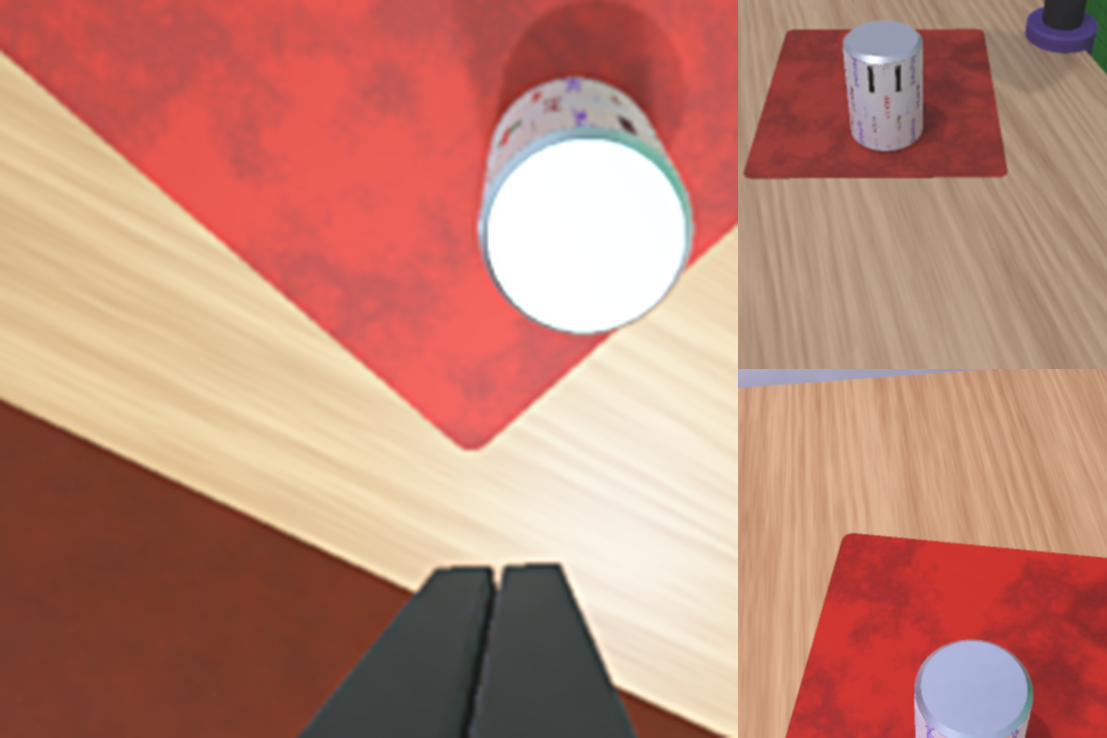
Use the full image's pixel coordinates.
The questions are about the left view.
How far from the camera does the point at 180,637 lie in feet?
2.727

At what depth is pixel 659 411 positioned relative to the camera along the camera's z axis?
0.482m

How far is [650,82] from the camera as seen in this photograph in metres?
0.420

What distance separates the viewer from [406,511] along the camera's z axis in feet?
1.722

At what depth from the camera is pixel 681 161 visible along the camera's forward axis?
431 millimetres

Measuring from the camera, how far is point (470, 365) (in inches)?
19.12

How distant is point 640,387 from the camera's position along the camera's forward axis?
47.8cm
